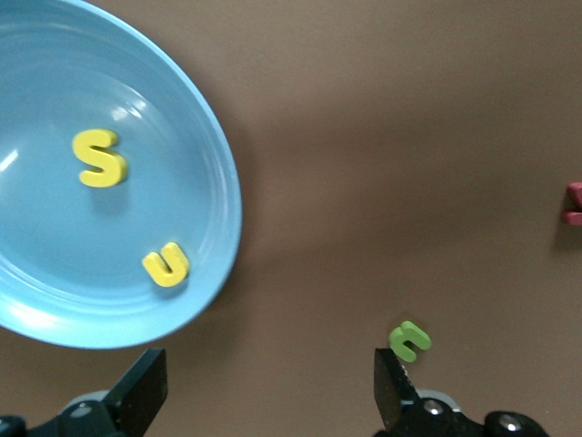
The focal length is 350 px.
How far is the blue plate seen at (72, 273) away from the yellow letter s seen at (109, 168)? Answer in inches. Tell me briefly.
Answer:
approx 3.2 inches
